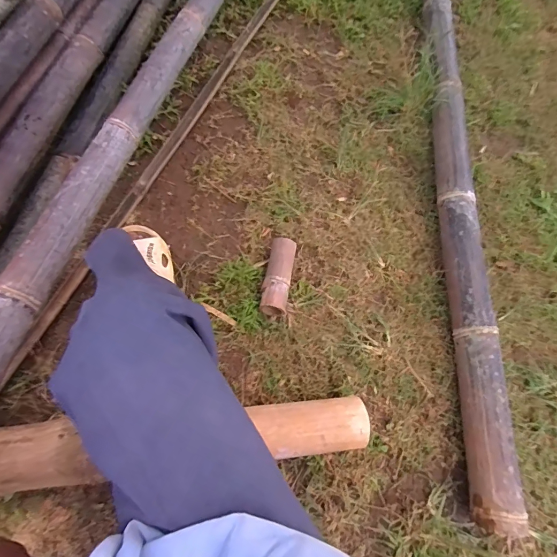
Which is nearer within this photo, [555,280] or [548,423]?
[548,423]

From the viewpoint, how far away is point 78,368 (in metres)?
0.31

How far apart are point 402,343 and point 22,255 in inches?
27.86

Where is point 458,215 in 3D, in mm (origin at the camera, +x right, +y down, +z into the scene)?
(395, -139, 837)

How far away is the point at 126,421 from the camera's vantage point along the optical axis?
0.31 m

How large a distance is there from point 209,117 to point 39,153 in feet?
1.30

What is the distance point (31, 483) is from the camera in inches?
21.38

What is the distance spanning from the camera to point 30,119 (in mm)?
745

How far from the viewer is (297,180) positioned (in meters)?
0.92

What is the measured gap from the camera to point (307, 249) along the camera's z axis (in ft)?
2.84

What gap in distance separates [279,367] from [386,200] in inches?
18.51

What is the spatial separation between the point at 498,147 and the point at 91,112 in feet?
3.39

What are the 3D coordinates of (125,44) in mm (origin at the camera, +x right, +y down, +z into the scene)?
(-370, -568, 925)

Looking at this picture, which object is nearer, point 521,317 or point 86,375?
point 86,375

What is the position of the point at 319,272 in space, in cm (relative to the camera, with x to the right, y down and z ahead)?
(9.1, -1.3, 84.8)

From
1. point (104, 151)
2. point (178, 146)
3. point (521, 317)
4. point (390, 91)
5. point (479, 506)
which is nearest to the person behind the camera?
point (479, 506)

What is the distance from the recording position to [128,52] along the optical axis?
0.93 metres

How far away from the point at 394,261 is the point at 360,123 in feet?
1.25

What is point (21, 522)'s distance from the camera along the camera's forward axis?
61.7 cm

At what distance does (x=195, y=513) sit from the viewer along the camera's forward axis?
31.0cm

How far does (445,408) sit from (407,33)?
107.0cm

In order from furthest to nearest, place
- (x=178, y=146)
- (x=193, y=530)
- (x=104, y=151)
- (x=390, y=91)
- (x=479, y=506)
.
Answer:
(x=390, y=91), (x=178, y=146), (x=104, y=151), (x=479, y=506), (x=193, y=530)

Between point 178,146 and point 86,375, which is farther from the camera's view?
point 178,146
